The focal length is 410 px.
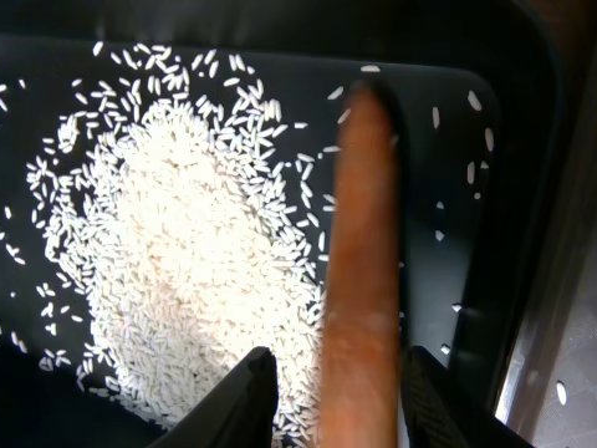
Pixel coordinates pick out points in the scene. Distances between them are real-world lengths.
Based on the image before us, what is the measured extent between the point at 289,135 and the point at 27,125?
0.14 metres

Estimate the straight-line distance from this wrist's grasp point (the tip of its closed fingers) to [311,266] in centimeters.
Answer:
5.5

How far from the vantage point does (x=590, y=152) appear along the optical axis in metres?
0.11

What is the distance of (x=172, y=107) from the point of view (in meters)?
0.16

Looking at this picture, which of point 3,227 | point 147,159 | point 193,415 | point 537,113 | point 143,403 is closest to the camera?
point 193,415

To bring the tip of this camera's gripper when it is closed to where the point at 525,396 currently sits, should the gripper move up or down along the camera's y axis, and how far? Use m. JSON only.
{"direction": "down", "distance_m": 0.021}

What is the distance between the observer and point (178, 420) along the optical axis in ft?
0.62

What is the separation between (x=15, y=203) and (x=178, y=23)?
0.13 metres

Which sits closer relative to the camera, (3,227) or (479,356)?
(479,356)

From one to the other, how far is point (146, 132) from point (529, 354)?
16.3 centimetres

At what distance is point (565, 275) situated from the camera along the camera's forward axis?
11.3cm

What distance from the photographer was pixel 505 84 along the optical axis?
0.373ft

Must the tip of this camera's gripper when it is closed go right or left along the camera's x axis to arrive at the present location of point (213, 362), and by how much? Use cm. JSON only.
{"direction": "left", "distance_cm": 4.3}

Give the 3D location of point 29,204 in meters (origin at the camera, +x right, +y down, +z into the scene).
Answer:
(-0.131, -0.009, 0.208)

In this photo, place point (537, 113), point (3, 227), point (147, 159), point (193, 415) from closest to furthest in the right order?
point (193, 415) < point (537, 113) < point (147, 159) < point (3, 227)

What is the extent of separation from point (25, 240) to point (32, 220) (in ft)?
0.04

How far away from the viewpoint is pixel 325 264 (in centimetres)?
14.4

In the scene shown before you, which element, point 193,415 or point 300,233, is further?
point 300,233

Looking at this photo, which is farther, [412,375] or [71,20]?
[71,20]

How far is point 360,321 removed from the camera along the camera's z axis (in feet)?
0.41

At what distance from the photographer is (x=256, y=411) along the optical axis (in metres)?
0.08

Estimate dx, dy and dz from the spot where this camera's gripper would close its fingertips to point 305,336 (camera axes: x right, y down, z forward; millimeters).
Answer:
(-5, 8, 57)

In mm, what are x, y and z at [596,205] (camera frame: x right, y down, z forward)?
(85, -5, 108)

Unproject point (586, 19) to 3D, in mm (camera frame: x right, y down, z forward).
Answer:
(79, -56, 103)

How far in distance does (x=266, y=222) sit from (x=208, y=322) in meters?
0.05

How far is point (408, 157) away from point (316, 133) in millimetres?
33

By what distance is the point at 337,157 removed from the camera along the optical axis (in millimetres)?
137
